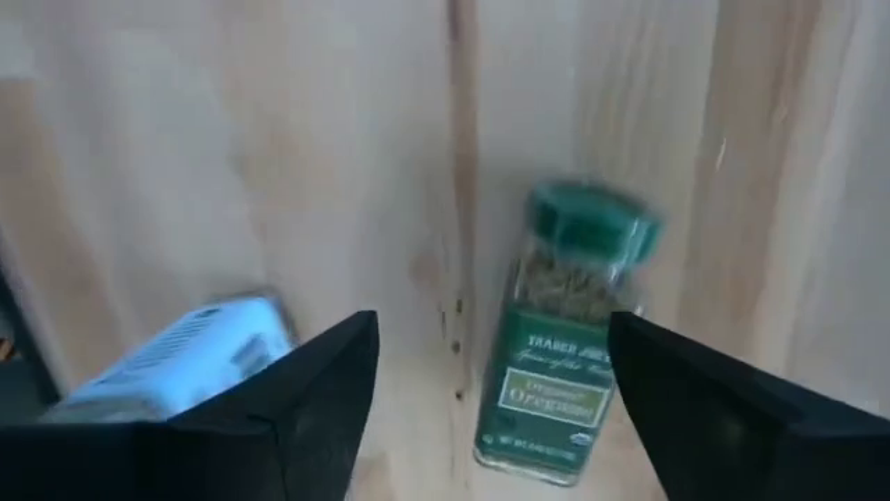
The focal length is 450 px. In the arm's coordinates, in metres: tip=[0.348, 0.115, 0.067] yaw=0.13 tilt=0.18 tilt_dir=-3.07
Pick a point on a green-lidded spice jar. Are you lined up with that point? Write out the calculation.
Green-lidded spice jar: at (591, 237)
Where the gripper would land: (508, 268)
Error right in the picture ~ 0.024 m
Error up in the picture ~ 0.013 m
Picture right, in the arm's axes = (cos(yaw), sin(yaw)) = (cos(0.13), sin(0.13)) = (0.992, 0.130)
Picture up, in the arm's axes = (-sin(yaw), cos(yaw)) = (-0.130, 0.992)
Move = error right * picture right + error up * picture up = 0.024 * (0.992, 0.130) + 0.013 * (-0.130, 0.992) = (0.022, 0.016) m
Target = tip + move = (0.348, 0.115) + (0.022, 0.016) = (0.370, 0.131) m
Distance to move = sqrt(0.022**2 + 0.016**2) = 0.027 m
Lined up (within 0.02 m)? 0.027 >= 0.02, so no
